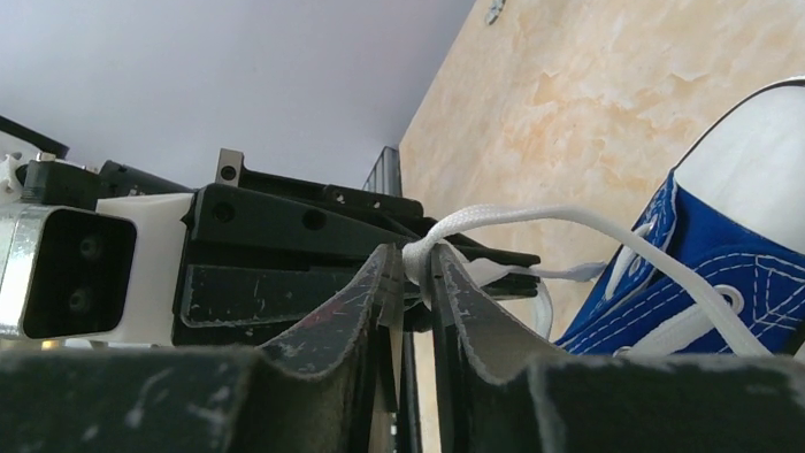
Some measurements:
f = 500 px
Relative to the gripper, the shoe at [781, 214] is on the right.
